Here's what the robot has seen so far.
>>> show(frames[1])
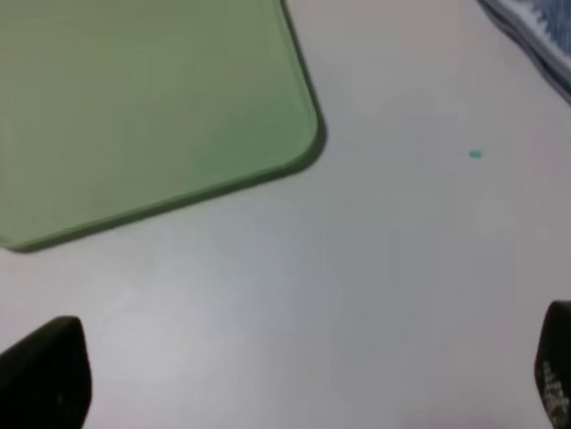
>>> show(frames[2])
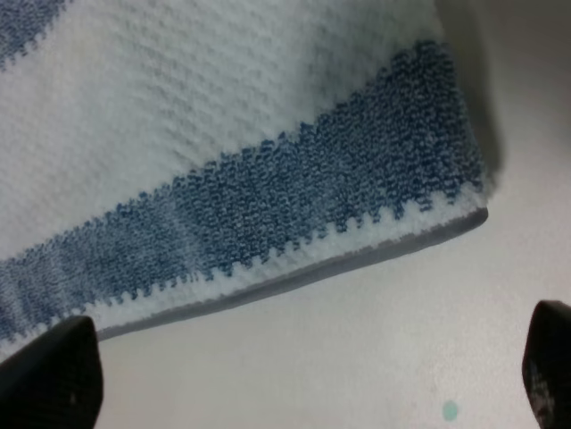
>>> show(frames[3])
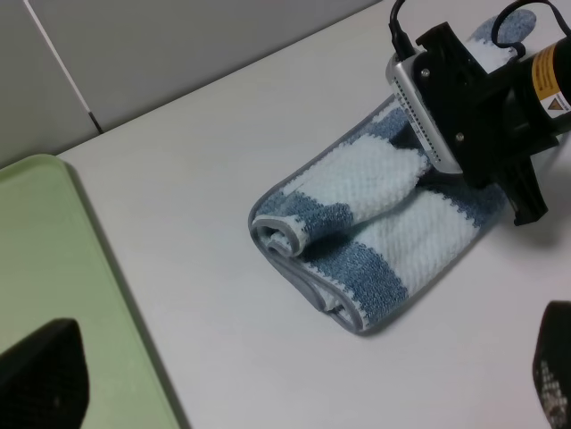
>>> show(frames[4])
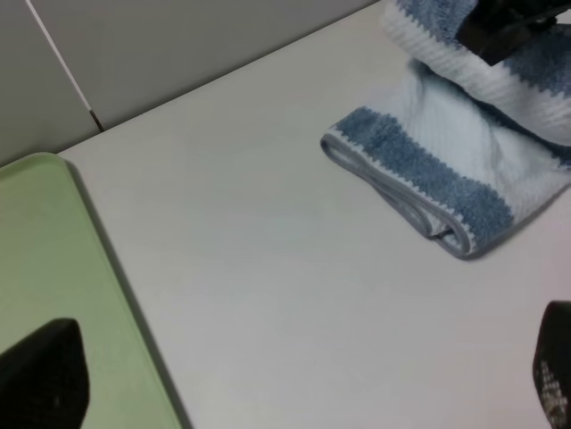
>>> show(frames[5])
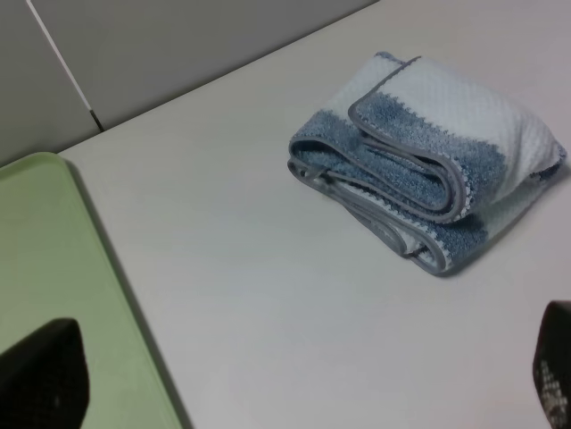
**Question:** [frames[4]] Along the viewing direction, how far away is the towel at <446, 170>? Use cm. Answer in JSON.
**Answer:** {"value_cm": 47.4}

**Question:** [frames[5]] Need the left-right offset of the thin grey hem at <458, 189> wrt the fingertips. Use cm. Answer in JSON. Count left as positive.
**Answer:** {"left_cm": -12.6}

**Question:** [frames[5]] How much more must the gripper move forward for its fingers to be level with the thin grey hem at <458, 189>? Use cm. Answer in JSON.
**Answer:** {"value_cm": 28.6}

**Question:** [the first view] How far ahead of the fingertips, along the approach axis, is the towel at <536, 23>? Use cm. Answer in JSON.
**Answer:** {"value_cm": 30.7}

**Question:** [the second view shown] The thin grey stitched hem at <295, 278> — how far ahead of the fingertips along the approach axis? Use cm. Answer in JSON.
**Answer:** {"value_cm": 8.8}

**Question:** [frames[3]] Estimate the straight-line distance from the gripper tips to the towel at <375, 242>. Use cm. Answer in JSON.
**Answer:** {"value_cm": 32.8}

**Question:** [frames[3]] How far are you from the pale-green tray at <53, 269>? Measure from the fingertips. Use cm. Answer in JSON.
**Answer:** {"value_cm": 43.5}

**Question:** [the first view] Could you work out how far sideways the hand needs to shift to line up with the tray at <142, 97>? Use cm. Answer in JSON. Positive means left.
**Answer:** {"left_cm": 11.4}

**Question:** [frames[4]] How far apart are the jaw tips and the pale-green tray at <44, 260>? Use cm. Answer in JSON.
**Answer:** {"value_cm": 44.6}

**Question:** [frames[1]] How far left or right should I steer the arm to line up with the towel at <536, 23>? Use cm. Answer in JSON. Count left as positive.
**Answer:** {"left_cm": -17.3}

